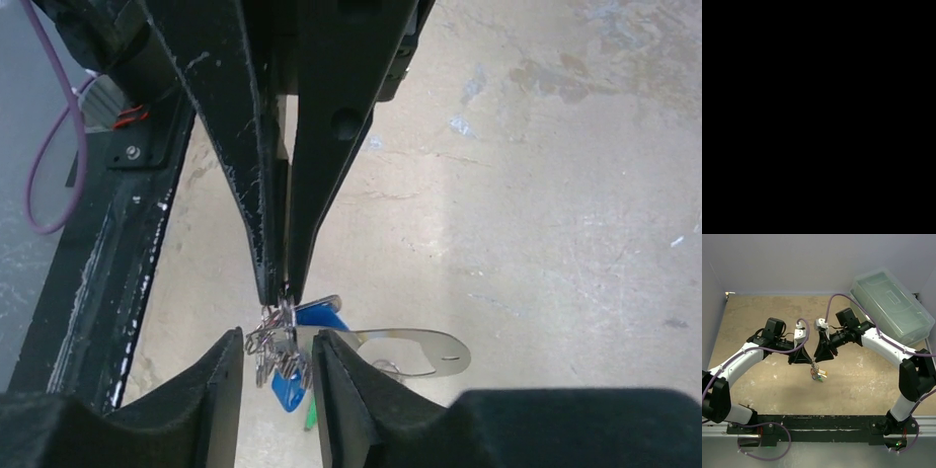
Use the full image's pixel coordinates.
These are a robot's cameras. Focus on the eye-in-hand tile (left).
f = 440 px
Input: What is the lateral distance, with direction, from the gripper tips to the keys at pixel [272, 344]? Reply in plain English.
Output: Looks like 0.3 cm to the left.
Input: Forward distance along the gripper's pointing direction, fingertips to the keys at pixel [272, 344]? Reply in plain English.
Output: Approximately 0.6 cm.
